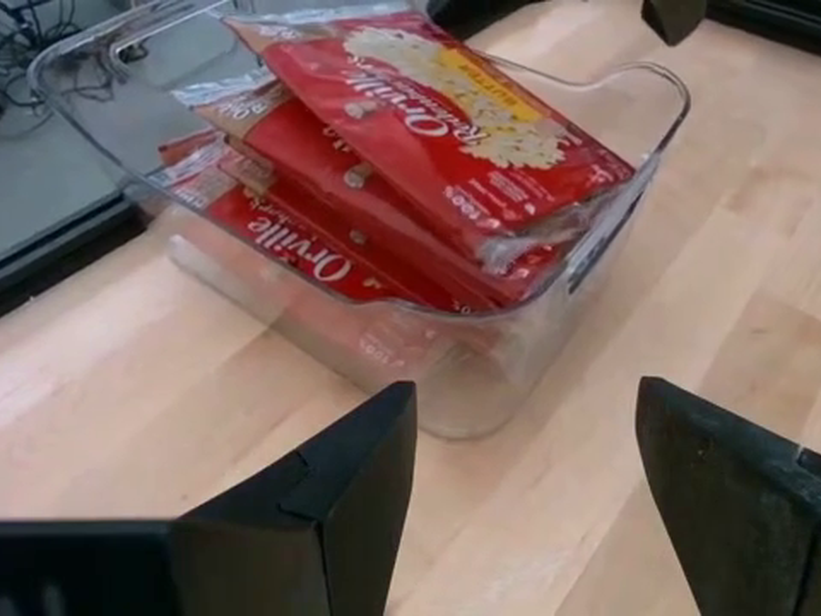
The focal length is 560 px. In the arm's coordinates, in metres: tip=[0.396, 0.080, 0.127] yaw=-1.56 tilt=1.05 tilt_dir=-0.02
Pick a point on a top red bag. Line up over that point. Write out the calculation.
Top red bag: at (500, 171)
Going straight down, the gripper lands at: (487, 588)
Error right in the picture ≈ 0.000 m
Error up in the picture ≈ 0.119 m
Picture right, in the arm's axes = (cos(yaw), sin(yaw)) = (cos(-1.56), sin(-1.56)) = (0.011, -1.000)
Picture up, in the arm's axes = (-sin(yaw), cos(yaw)) = (1.000, 0.011)
Move = error right · picture right + error up · picture up = 0.000 · (0.011, -1.000) + 0.119 · (1.000, 0.011) = (0.119, 0.001) m
Target = tip + move = (0.396, 0.080) + (0.119, 0.001) = (0.515, 0.081) m
Length of the move = √(0.119² + 0.001²) = 0.119 m
Lined up before the move (within 0.02 m)? 0.119 ≥ 0.02, so no
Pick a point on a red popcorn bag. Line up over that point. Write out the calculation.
Red popcorn bag: at (245, 103)
Going straight down, the gripper lands at: (487, 588)
Error right in the picture ≈ -0.105 m
Error up in the picture ≈ 0.161 m
Picture right, in the arm's axes = (cos(yaw), sin(yaw)) = (cos(-1.56), sin(-1.56)) = (0.011, -1.000)
Picture up, in the arm's axes = (-sin(yaw), cos(yaw)) = (1.000, 0.011)
Move = error right · picture right + error up · picture up = -0.105 · (0.011, -1.000) + 0.161 · (1.000, 0.011) = (0.160, 0.107) m
Target = tip + move = (0.396, 0.080) + (0.160, 0.107) = (0.556, 0.187) m
Length of the move = √(0.160² + 0.107²) = 0.192 m
Lined up before the move (within 0.02 m)? 0.192 ≥ 0.02, so no
